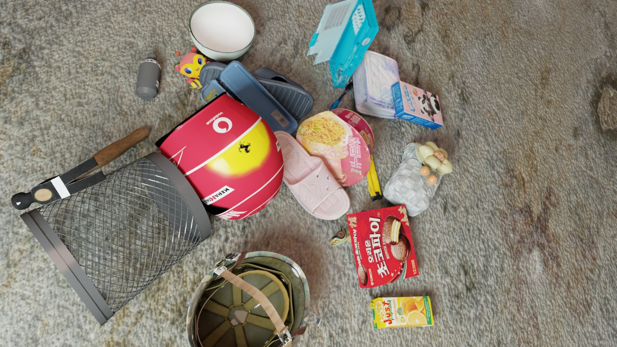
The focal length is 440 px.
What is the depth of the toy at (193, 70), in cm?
101.9
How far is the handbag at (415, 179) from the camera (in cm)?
100.9
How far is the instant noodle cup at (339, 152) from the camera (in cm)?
97.3
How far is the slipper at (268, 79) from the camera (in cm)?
101.8
